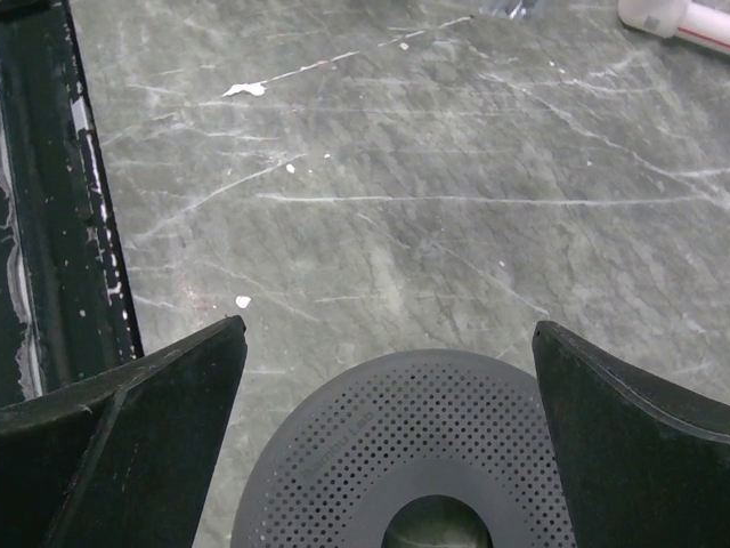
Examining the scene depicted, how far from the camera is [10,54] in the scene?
17.03 inches

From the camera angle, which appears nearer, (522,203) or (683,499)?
(683,499)

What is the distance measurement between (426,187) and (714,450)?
0.32 meters

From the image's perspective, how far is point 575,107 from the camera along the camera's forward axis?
375 millimetres

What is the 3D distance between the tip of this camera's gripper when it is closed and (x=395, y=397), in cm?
12.0

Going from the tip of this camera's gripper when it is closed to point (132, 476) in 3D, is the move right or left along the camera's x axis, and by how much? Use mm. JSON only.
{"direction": "left", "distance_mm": 49}

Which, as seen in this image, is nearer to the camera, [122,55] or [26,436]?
[26,436]

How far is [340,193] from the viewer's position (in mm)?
369

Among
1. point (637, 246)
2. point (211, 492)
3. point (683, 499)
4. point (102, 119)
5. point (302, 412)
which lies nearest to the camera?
point (683, 499)

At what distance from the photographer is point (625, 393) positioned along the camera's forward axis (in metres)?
0.09

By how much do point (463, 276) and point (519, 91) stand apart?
0.532 ft

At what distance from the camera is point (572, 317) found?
326 millimetres

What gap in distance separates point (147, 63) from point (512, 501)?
423mm

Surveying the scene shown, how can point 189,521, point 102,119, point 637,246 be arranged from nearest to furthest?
point 189,521 < point 637,246 < point 102,119

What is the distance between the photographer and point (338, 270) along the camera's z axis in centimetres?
35.1

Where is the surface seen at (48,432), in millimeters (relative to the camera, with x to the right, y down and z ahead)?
(-45, 23, 74)

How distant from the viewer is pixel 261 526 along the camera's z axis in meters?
0.24

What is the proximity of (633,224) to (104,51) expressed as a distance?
446mm

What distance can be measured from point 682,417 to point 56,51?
516mm

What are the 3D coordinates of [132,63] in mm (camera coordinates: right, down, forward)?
(-191, -174, 423)

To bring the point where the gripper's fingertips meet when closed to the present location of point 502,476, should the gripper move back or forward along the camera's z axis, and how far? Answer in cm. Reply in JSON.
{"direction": "forward", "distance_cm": 9.1}

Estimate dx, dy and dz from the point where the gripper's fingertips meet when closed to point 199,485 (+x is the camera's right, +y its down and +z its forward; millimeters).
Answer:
(-47, 33, -26)

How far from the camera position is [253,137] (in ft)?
1.28

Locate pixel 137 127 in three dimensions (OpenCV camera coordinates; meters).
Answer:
(-0.178, -0.115, 0.402)

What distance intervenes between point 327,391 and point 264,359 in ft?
0.30

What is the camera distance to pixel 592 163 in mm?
359

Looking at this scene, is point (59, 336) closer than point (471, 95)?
Yes
